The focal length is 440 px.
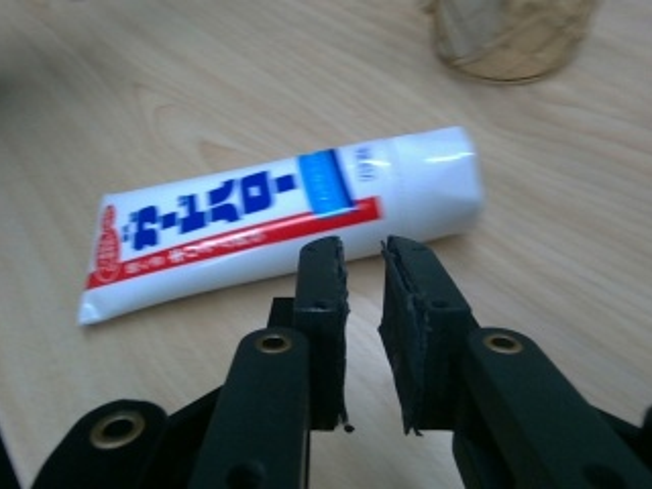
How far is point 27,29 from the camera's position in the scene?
0.989 feet

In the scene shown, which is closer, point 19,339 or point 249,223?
point 249,223

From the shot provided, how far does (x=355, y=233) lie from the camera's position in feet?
0.49

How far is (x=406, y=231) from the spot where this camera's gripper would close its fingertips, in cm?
4.6

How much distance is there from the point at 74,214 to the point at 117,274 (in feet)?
0.21

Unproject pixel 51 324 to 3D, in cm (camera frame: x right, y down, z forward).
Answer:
(-10.9, 3.2, 17.4)

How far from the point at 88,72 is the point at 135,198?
0.472 ft

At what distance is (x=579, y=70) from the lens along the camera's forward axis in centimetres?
20.6

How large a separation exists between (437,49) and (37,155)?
0.702 ft

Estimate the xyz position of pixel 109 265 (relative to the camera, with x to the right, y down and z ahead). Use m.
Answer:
(-0.079, 0.008, 0.161)

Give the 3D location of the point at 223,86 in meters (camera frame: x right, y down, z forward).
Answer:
(-0.055, -0.085, 0.237)

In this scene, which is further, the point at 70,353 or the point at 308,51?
the point at 308,51

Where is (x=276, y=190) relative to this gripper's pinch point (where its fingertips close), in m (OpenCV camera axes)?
(-0.026, -0.025, 0.042)

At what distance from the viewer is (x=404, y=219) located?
150 millimetres

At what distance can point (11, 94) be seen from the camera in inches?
10.37

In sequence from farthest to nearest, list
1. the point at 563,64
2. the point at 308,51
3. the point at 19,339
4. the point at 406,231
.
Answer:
the point at 308,51 > the point at 563,64 > the point at 19,339 > the point at 406,231

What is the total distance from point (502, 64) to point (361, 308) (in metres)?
0.13

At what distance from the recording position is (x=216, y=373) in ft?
0.51

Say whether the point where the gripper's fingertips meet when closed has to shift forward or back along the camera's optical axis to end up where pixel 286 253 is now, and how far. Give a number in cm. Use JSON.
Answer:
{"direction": "forward", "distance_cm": 4.2}

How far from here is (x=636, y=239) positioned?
158 mm

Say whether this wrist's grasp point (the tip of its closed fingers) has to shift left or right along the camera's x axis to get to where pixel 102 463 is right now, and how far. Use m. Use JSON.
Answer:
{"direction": "left", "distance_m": 0.034}

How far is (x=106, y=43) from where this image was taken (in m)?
0.28

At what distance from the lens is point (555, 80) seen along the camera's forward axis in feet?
0.67

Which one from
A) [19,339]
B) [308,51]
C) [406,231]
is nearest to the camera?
[406,231]

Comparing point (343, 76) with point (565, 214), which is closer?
point (565, 214)

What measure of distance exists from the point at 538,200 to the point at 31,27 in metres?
0.34

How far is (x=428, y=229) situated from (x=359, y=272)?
0.101ft
